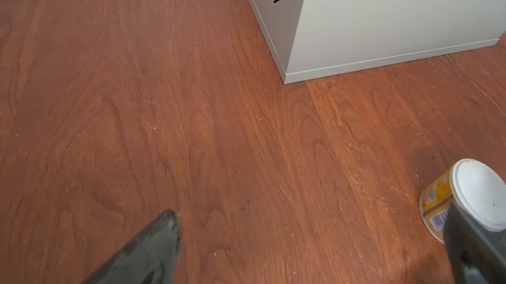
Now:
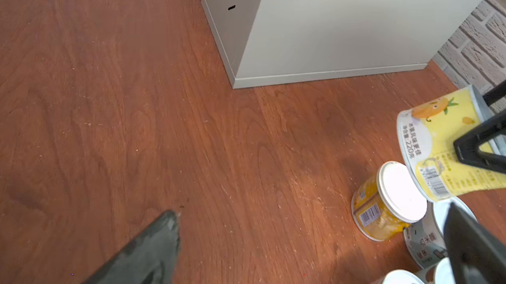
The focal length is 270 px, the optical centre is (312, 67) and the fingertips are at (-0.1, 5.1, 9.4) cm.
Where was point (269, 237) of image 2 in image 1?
[332, 241]
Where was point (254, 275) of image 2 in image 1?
[319, 282]
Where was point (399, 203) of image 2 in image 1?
[479, 208]
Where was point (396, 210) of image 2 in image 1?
[476, 216]
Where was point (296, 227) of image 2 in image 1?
[359, 230]
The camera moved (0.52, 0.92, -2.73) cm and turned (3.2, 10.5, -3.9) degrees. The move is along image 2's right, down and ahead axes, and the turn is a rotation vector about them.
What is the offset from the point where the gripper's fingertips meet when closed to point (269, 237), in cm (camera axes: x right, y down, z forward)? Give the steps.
Match in image 1: (332, 241)
Lens distortion: small
With the camera's turn undone = (332, 241) rotated by (-3.2, -10.5, 3.9) degrees = (269, 264)
Shift in y = 264 - 237 = 27 px
Pixels from centre = 264 - 67 = 197 px
Depth = (focal length * move down - pixels from centre * move ahead) / shift = (270 * 0.92 - 197 * (-2.73)) / 27 = (248.4 - (-537.81)) / 27 = 786.21 / 27 = 29.1 cm
Right of the camera ≈ -4.6 cm
Down from the camera ≈ 17.2 cm
Offset = (right, down, depth) - fingertips = (-4.6, 17.2, 29.1) - (-0.1, 5.1, 9.4) = (-4.5, 12.1, 19.7) cm
Between the fingers? no
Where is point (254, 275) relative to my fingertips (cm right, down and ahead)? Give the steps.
Match in image 1: (319, 282)
Lens distortion: small
With the camera's turn undone = (319, 282) rotated by (-3.2, -10.5, 3.9) degrees = (252, 310)
Shift in y = 310 - 275 = 35 px
Pixels from centre = 310 - 67 = 243 px
Depth = (focal length * move down - pixels from centre * move ahead) / shift = (270 * 0.92 - 243 * (-2.73)) / 35 = (248.4 - (-663.39)) / 35 = 911.79 / 35 = 26.1 cm
Right of the camera ≈ -5.6 cm
Down from the camera ≈ 18.9 cm
Offset = (right, down, depth) - fingertips = (-5.6, 18.9, 26.1) - (-0.1, 5.1, 9.4) = (-5.5, 13.8, 16.7) cm
Between the fingers? no
